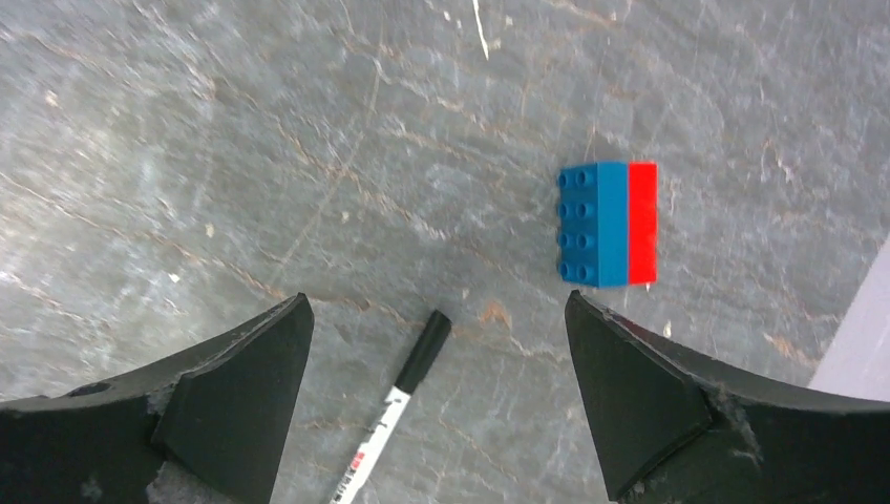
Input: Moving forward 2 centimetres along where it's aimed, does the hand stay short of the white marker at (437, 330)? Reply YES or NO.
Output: YES
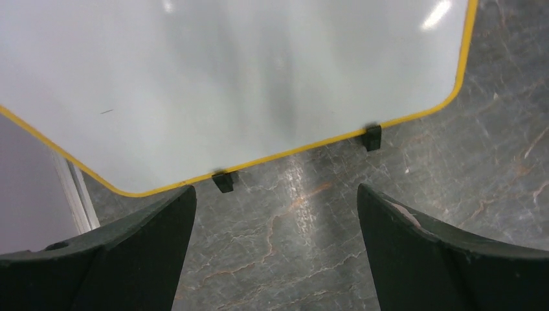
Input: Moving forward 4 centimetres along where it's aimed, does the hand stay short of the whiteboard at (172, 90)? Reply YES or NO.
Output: YES
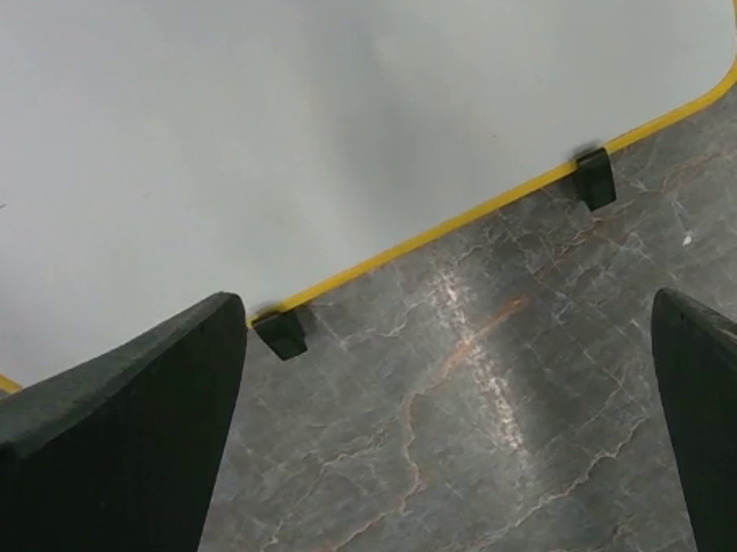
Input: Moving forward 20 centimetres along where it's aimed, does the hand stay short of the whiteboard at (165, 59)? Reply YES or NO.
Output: NO
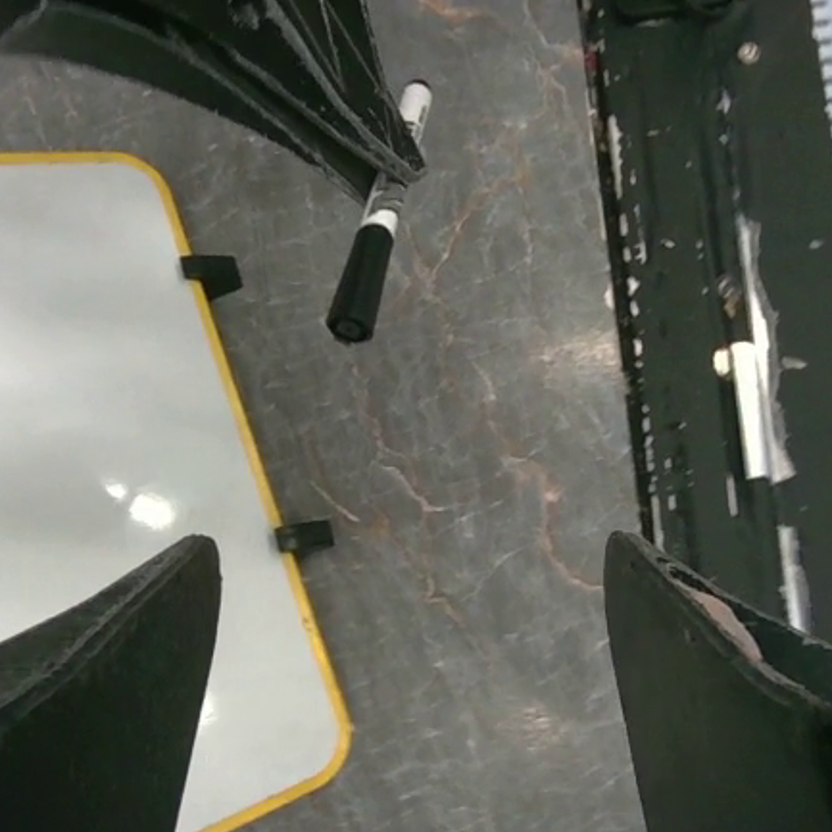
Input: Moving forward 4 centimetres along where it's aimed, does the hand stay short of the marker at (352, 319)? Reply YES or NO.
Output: YES
